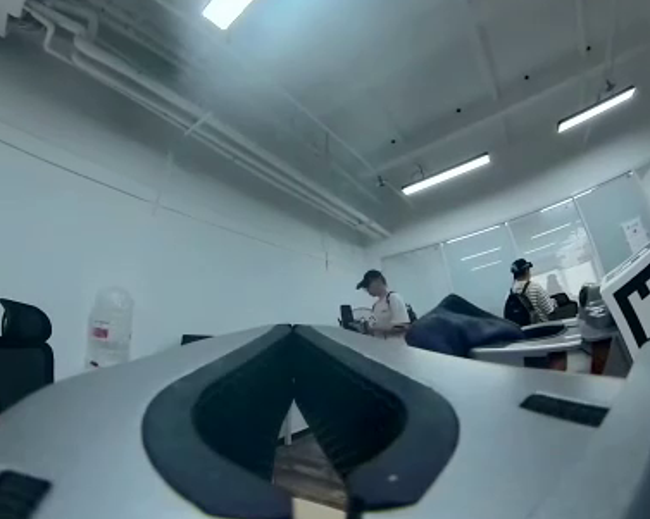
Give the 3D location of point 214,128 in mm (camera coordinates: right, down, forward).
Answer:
(-931, -1079, 1870)

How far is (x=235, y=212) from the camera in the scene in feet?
8.329

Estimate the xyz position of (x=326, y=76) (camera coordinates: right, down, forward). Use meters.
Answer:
(0.055, -1.957, 2.358)

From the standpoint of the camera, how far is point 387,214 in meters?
4.733

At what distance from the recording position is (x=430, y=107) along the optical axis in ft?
9.736

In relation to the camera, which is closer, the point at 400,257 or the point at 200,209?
the point at 200,209

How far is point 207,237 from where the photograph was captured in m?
2.230

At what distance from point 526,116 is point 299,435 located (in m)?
5.193

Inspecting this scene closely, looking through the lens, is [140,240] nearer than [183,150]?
Yes

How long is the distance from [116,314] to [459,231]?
440.8 cm

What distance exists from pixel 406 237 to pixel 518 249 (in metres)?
1.795

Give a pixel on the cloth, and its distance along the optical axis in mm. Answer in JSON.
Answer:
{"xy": [457, 330], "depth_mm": 237}

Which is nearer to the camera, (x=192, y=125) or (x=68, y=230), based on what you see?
(x=68, y=230)

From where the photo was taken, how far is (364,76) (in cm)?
241.0

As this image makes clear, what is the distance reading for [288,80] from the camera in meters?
2.333

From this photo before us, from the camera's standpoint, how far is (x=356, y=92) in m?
2.615

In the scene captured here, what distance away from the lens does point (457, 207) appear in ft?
13.258

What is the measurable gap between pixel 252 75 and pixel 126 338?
8.502 feet
